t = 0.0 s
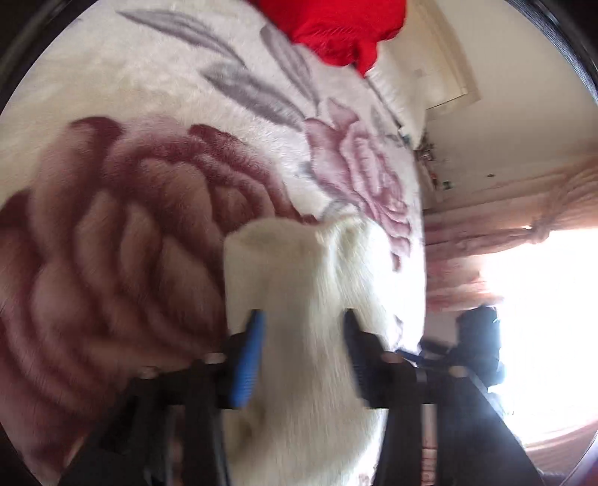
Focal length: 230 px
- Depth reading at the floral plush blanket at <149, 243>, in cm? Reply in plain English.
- From the viewpoint of this photo, the floral plush blanket at <149, 243> is 15.0 cm away.
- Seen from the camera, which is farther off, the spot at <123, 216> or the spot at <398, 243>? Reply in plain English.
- Between the spot at <123, 216> and the spot at <398, 243>, the greater distance from the camera belongs to the spot at <398, 243>.
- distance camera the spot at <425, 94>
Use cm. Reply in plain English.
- In camera coordinates, the spot at <425, 94> has a depth of 87.8 cm.
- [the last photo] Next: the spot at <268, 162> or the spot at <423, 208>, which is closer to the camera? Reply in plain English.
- Between the spot at <268, 162> and the spot at <423, 208>, the one more in the foreground is the spot at <268, 162>.
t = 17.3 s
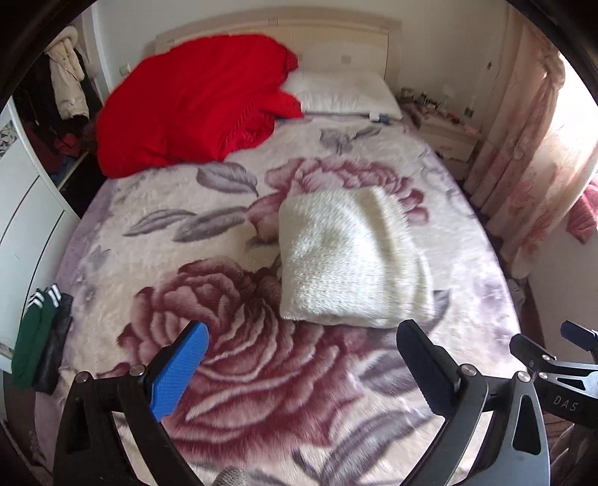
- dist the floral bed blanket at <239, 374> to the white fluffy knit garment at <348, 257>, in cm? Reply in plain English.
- Straight-line distance, the floral bed blanket at <239, 374> to the white fluffy knit garment at <348, 257>: 25.1 cm.
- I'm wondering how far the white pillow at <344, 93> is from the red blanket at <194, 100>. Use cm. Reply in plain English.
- The estimated distance from the white pillow at <344, 93> to the red blanket at <194, 100> is 62.9 cm.
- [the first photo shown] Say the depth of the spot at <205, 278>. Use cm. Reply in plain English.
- The spot at <205, 278> appears at a camera distance of 18.2 cm.
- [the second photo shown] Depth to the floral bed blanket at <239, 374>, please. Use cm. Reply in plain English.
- The camera sees the floral bed blanket at <239, 374> at a depth of 32.1 cm.
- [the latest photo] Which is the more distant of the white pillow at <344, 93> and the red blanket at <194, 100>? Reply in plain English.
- Out of the white pillow at <344, 93> and the red blanket at <194, 100>, the one further from the camera is the white pillow.
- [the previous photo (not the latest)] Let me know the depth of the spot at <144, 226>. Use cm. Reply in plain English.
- From the lens, the spot at <144, 226> is about 14.8 cm away.
